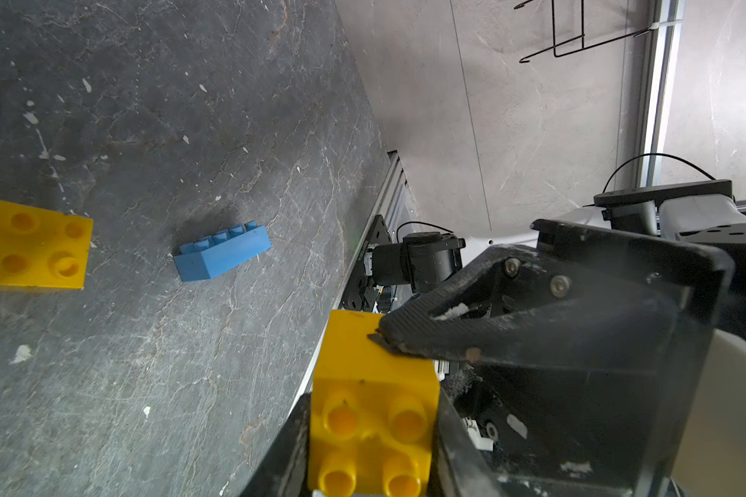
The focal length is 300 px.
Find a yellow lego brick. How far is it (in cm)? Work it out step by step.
Position in the image: (372, 401)
Opposite edges: (310, 402), (436, 415)
Apparent size = √((436 - 310)² + (415 - 402)²) = 127 px
Actual size ≈ 3.2 cm
Depth = focal length · actual size / apparent size = 300 · 3.2 / 127 = 7.6 cm
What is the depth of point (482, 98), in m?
0.590
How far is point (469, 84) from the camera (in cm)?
58.0
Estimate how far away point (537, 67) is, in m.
0.538
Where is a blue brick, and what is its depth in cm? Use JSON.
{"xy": [221, 259], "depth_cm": 21.5}
